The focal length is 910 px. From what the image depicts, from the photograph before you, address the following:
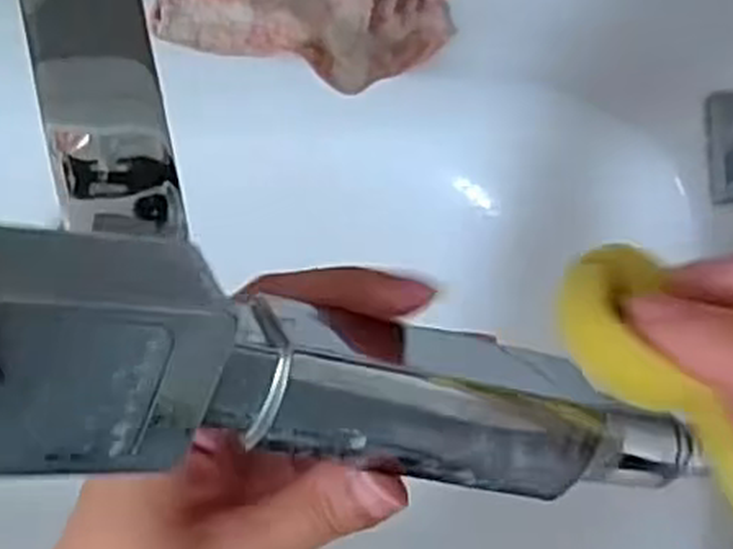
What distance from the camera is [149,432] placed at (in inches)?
7.17

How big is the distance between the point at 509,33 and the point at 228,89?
0.151 metres

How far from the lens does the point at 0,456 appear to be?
0.543 feet

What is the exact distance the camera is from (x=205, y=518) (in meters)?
0.218

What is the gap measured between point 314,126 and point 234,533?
1.032 feet

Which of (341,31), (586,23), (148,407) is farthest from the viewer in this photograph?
(586,23)

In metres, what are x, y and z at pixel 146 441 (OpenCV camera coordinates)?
(-0.045, 0.033, 0.183)

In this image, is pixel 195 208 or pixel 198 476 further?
pixel 195 208

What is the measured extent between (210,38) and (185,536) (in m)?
0.268

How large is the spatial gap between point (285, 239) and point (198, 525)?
12.04 inches

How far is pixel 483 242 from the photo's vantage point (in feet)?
1.682

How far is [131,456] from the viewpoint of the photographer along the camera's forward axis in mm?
183

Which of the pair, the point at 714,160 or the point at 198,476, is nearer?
the point at 198,476

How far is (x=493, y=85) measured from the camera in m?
0.488

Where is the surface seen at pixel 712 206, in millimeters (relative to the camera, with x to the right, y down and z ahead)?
(170, -35, 472)

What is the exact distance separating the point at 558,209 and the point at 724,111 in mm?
93

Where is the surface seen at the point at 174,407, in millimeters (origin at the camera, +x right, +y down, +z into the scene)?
(-39, 26, 181)

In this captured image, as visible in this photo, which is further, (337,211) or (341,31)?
(337,211)

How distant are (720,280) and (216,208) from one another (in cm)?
35.4

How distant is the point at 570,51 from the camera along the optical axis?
0.473 metres

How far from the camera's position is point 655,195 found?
0.479 meters

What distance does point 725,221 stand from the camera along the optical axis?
1.541ft

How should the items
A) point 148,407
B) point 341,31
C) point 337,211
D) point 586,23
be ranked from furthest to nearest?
point 337,211
point 586,23
point 341,31
point 148,407
